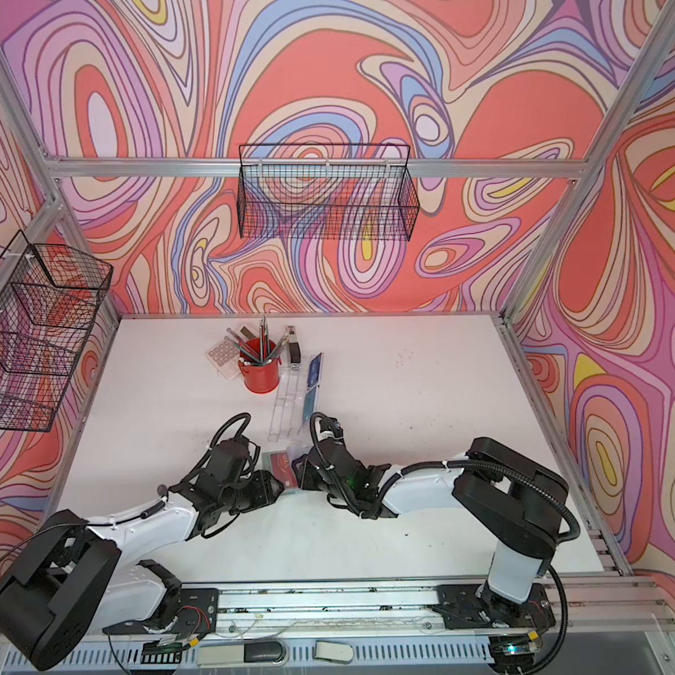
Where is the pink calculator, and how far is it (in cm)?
(224, 355), 112.2 cm
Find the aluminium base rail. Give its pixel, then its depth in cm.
(517, 625), 66.2 cm
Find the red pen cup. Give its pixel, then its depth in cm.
(260, 368), 102.8 cm
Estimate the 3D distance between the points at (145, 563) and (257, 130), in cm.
86.8
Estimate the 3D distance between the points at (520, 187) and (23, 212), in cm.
113.1
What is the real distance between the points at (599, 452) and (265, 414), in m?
0.761
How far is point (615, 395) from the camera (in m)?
0.861
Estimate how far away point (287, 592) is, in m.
0.775
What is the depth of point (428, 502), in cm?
59.2
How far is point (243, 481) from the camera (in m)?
0.781
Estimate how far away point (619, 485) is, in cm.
85.4
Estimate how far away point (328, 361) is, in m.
1.135
